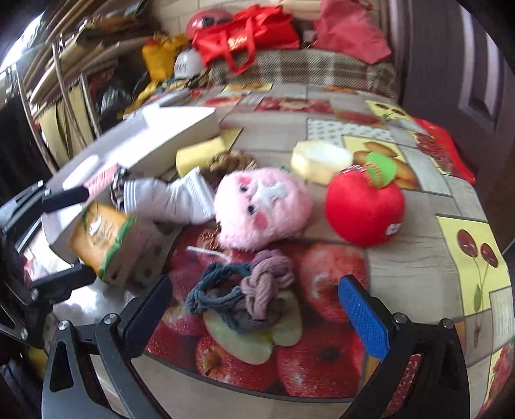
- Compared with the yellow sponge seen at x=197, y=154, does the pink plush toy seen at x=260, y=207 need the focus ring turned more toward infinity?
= no
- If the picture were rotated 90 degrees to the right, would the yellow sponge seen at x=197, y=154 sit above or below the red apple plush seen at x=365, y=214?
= above
